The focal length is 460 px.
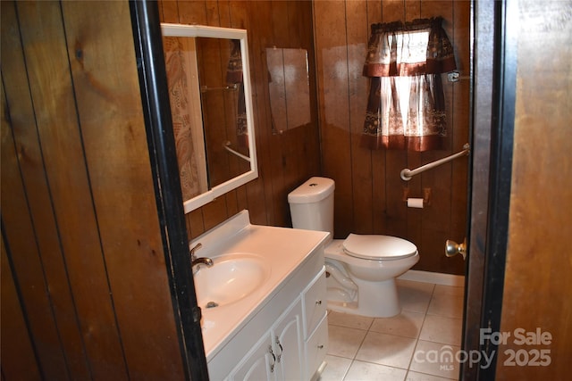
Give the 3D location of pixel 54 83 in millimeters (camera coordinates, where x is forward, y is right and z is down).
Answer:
(984, -497, -231)

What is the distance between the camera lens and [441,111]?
108 inches

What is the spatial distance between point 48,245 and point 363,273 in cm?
190

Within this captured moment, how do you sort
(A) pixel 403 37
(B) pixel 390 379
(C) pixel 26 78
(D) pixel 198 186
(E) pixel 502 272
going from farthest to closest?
(A) pixel 403 37, (B) pixel 390 379, (D) pixel 198 186, (C) pixel 26 78, (E) pixel 502 272

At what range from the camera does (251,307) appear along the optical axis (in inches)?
58.2

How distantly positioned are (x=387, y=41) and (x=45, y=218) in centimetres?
225

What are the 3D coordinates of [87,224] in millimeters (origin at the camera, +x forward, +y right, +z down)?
(1058, -460, 79)

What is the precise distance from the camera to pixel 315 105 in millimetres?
3078

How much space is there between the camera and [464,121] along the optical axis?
9.04 feet

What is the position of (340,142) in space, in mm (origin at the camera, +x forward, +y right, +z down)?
(3127, 376, -330)

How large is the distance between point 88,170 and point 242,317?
0.68 m

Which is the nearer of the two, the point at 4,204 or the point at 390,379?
the point at 4,204

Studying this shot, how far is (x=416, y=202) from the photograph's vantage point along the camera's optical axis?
9.57 ft

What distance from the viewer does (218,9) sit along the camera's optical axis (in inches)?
78.1

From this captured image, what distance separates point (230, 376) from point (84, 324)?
462 millimetres

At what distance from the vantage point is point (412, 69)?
8.89ft

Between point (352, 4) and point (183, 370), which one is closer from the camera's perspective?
point (183, 370)

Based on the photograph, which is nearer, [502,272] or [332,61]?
[502,272]

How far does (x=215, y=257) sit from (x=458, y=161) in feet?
5.60

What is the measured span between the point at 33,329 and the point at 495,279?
3.87ft

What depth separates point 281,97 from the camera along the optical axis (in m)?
2.56

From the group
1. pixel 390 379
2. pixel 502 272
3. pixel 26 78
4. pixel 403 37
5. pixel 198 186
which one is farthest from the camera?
pixel 403 37

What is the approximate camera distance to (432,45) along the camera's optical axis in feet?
8.65
